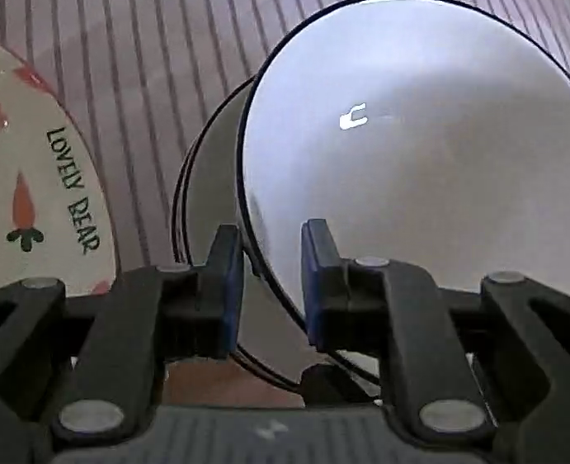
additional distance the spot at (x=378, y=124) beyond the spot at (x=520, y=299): 4.8 in
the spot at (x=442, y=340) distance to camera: 3.2 in
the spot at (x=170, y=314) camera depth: 3.9 in
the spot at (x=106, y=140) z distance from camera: 10.3 in
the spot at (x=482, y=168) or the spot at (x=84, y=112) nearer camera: the spot at (x=482, y=168)
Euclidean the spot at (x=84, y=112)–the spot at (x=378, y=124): 5.2 in
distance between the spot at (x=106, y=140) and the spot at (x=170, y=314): 7.1 in
